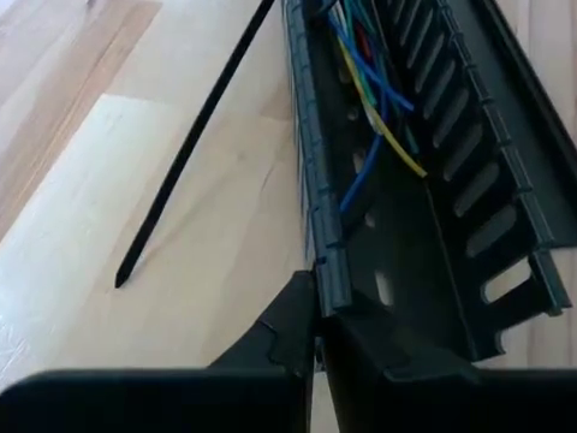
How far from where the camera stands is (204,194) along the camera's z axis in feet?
0.547

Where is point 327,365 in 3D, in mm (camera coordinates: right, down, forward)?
(9, 34, 89)

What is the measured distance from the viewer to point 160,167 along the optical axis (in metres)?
0.174

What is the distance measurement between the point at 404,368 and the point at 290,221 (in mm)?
104

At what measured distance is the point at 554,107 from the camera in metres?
0.175

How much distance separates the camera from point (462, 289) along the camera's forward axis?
140 mm

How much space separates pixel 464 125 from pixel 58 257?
0.167 m

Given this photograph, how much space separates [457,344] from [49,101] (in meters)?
0.219

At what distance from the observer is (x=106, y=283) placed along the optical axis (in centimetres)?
15.1

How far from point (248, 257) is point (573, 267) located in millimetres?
120

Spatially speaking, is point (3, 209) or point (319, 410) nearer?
point (319, 410)

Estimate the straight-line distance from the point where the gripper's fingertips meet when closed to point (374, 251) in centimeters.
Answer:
4.6

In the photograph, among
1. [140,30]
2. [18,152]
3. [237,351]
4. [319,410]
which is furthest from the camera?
[140,30]

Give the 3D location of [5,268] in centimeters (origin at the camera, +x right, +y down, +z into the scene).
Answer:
(-11.7, 2.2, 15.6)

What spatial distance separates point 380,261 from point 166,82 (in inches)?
5.48

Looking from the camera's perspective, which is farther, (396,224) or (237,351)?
(396,224)

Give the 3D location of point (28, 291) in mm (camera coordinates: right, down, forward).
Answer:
(-104, 30, 151)

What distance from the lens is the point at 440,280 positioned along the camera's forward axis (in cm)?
14.4

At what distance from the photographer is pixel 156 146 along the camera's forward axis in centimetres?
18.0

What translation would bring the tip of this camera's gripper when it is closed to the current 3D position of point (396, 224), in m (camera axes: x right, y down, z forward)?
(0.034, -0.017, 0.044)

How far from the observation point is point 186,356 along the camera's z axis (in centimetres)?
13.6

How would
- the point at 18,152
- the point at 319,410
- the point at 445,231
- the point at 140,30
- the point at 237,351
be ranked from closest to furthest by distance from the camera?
the point at 237,351 → the point at 319,410 → the point at 445,231 → the point at 18,152 → the point at 140,30

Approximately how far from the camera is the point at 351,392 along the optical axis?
0.240ft

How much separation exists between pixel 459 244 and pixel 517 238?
0.083 feet

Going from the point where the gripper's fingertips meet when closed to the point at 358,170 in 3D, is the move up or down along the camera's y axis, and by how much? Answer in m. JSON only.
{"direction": "up", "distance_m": 0.040}

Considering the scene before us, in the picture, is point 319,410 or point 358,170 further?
point 358,170

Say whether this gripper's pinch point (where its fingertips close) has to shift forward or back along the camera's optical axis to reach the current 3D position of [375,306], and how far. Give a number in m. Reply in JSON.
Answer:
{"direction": "back", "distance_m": 0.028}
